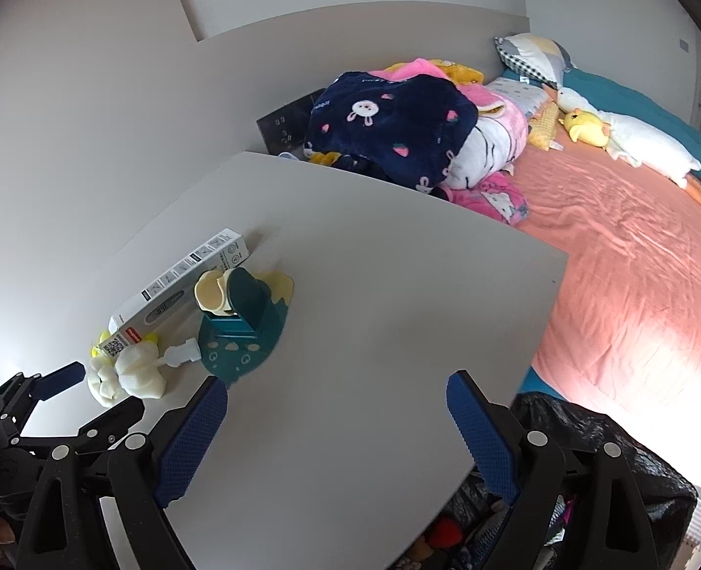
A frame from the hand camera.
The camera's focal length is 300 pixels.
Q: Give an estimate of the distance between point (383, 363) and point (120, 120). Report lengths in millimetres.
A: 444 millimetres
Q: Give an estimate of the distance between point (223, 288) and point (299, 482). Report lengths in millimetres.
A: 133 millimetres
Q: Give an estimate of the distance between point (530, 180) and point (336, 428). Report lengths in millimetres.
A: 811 millimetres
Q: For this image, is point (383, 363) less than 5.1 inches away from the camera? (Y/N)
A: N
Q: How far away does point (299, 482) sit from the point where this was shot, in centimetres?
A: 14.7 centimetres
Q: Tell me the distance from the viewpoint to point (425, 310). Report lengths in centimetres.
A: 20.4 centimetres
